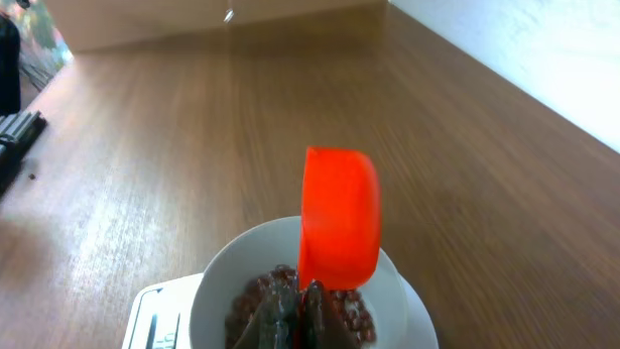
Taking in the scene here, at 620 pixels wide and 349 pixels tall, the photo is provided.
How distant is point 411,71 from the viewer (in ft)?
1.848

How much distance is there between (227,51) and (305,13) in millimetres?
267

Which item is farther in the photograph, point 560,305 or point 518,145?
point 518,145

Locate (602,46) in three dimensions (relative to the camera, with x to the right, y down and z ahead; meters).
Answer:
(0.322, -0.141, 0.367)

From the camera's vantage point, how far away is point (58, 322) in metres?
0.272

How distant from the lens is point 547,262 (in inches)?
10.96

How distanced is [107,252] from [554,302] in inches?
15.73

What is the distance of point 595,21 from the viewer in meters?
0.369

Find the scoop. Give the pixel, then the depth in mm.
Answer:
(341, 217), 106 mm

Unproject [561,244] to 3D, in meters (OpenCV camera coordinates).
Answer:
(0.221, 0.062, 0.290)

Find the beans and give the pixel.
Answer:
(253, 298)

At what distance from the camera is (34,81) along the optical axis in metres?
1.907

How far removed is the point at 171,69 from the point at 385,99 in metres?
0.443

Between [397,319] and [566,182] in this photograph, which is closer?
[397,319]

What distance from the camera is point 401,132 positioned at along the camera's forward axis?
0.433 m

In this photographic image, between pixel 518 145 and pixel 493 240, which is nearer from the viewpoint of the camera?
pixel 493 240

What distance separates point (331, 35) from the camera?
723mm

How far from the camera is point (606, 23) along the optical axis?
35.9 centimetres

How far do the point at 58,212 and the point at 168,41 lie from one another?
0.560m
